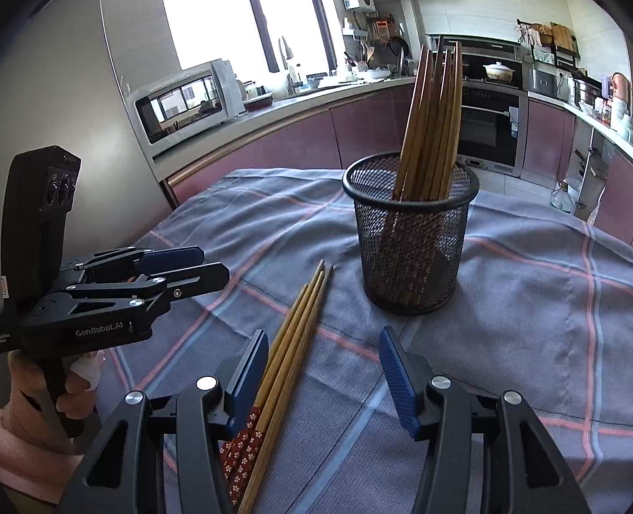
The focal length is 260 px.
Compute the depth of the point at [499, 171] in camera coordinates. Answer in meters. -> 1.726
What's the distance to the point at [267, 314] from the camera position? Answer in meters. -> 0.211
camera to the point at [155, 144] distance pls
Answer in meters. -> 0.644
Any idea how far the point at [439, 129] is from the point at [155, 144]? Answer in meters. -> 0.824
